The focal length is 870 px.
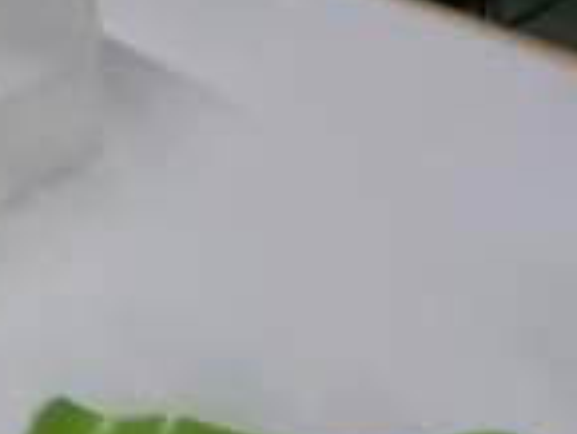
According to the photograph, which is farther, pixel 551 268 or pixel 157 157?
pixel 157 157

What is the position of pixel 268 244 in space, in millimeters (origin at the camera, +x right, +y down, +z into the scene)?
(-8, 11, 323)

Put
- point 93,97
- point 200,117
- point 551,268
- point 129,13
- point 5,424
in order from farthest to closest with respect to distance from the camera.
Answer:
point 129,13 → point 200,117 → point 93,97 → point 551,268 → point 5,424

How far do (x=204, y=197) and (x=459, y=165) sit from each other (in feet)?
0.337

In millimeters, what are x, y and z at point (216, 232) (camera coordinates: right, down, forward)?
(-28, 6, 328)

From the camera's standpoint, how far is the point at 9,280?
0.309 metres

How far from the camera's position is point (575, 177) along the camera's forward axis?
13.73 inches

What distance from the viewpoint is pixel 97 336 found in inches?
11.42

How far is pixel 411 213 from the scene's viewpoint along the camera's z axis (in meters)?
0.335

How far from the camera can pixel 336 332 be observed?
0.291m

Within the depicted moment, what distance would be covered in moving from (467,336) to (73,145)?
17.1cm

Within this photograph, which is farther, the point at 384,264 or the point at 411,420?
the point at 384,264

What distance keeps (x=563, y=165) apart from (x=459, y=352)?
0.354ft

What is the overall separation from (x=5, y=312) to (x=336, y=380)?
11.9 centimetres

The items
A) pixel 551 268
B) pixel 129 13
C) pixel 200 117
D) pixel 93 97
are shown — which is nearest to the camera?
pixel 551 268

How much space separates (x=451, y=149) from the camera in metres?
0.364

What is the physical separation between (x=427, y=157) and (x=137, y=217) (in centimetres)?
12.0

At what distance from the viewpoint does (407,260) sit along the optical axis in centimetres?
31.6

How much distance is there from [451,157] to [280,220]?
7.8cm

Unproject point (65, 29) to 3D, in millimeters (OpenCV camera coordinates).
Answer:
(-92, -76, 352)

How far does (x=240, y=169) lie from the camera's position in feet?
1.167

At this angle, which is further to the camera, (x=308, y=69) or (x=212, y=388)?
(x=308, y=69)

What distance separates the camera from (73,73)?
12.78 inches
